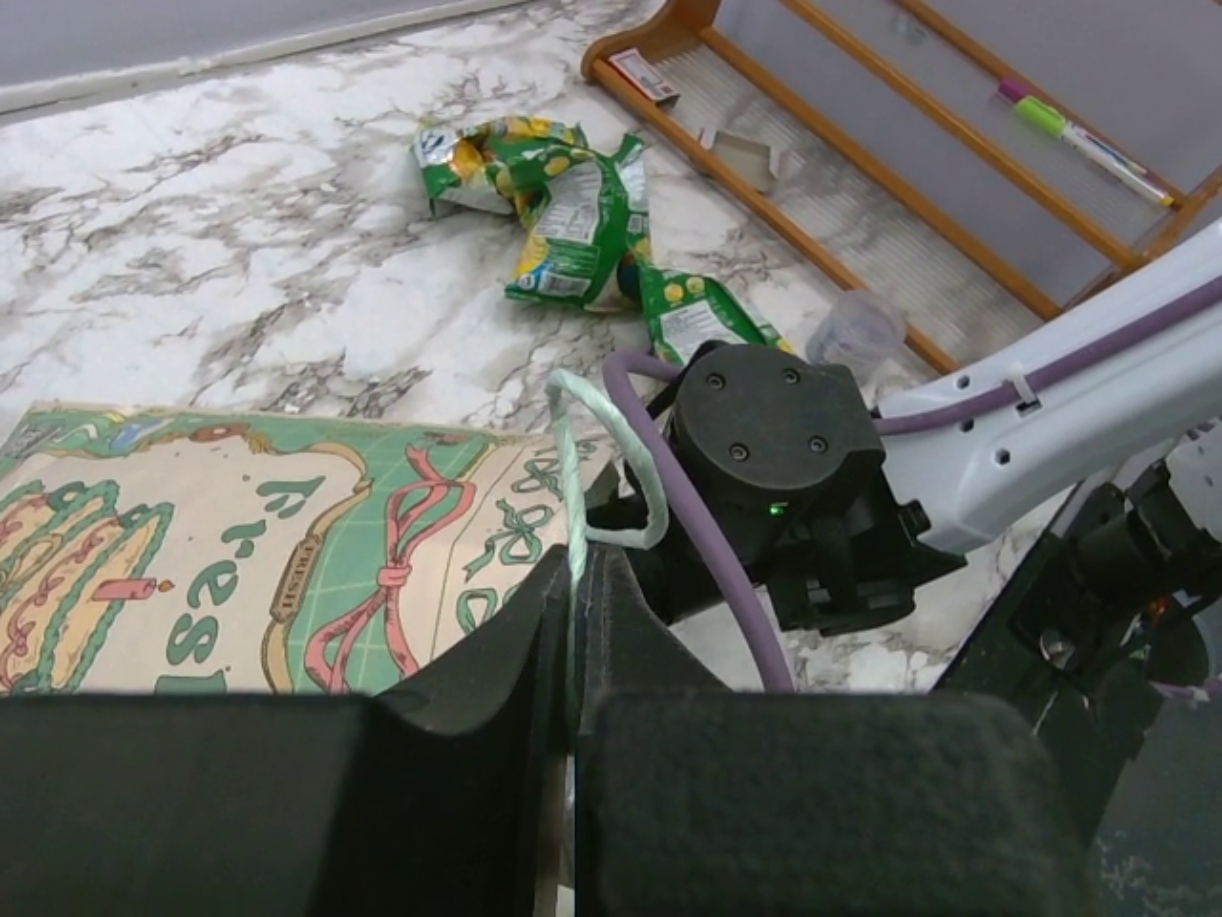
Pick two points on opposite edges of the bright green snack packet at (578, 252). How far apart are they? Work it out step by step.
Physical size ≈ 10.0 cm
Edge pixels: (571, 304), (592, 159)
Size in pixels = √((592 − 571)² + (304 − 159)²) = 147 px
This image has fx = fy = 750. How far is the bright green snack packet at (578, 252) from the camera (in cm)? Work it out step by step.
Depth = focal length × physical size ÷ size in pixels = 750 × 10.0 ÷ 147 = 51.0 cm
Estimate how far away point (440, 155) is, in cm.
52.8
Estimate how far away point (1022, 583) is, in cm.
54.4
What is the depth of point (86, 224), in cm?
48.8
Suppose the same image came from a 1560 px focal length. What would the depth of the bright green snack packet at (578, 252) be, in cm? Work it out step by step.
Depth = focal length × physical size ÷ size in pixels = 1560 × 10.0 ÷ 147 = 106.1 cm
